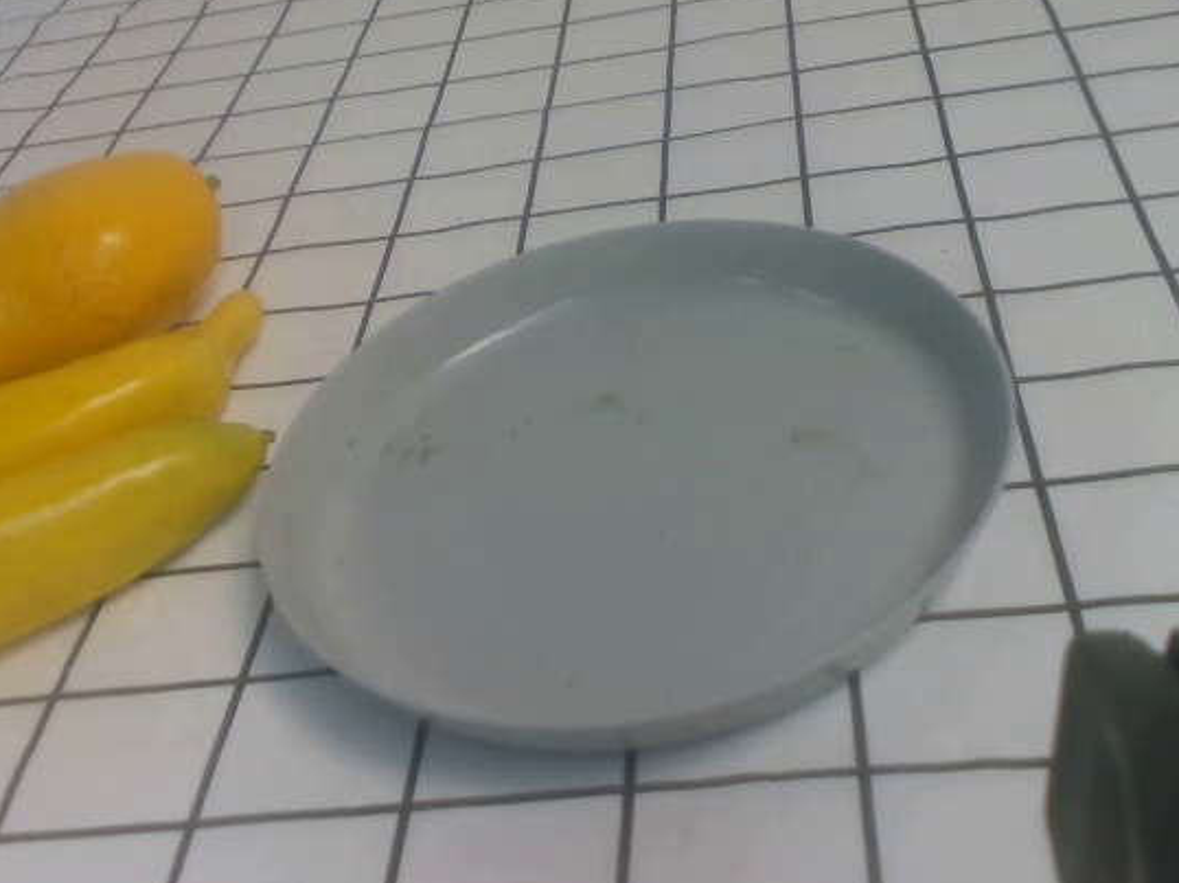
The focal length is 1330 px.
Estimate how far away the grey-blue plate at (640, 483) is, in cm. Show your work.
Real size ~ 19.0 cm
Opposite edges: (258, 535), (1008, 441)
Apparent size = sqrt((1008 - 258)**2 + (535 - 441)**2) = 756 px
Depth = focal length * real size / apparent size = 1330 * 19.0 / 756 = 33.4 cm
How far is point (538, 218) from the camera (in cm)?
46.9
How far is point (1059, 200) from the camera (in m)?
0.421
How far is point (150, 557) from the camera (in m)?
0.357
